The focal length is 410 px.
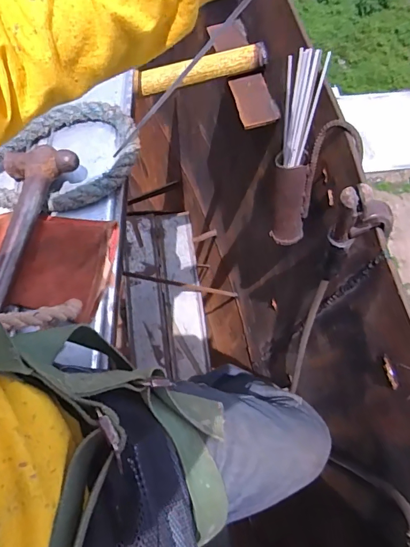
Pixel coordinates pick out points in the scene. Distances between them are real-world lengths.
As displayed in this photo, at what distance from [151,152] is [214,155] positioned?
1422 millimetres

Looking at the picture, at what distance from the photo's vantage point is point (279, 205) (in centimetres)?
76.5

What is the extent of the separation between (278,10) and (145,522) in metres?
0.882

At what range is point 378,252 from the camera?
0.567 meters

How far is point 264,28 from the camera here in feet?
2.784

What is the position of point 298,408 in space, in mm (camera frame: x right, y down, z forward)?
(143, 205, 620)

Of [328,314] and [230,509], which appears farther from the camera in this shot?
[328,314]

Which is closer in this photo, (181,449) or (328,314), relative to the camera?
(181,449)

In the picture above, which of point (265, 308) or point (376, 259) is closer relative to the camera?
point (376, 259)

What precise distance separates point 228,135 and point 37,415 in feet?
3.891

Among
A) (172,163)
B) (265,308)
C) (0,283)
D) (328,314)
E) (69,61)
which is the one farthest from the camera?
(172,163)

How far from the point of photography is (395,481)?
61.1 cm

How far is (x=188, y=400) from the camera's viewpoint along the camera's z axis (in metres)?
0.468

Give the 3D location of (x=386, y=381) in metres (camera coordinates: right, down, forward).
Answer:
(0.275, 0.164, 0.619)

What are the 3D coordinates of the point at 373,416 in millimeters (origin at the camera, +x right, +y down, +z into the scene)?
(276, 234, 665)

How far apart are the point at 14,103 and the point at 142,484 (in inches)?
12.38

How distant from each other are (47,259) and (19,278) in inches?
1.89

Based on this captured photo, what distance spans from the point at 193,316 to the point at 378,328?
1.135 metres

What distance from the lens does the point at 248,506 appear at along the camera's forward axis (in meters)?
0.490

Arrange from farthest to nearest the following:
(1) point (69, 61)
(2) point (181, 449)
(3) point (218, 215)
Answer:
(3) point (218, 215)
(2) point (181, 449)
(1) point (69, 61)

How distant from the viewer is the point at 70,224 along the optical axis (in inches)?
23.83

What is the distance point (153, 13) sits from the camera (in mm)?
302

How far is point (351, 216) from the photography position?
1.641 ft
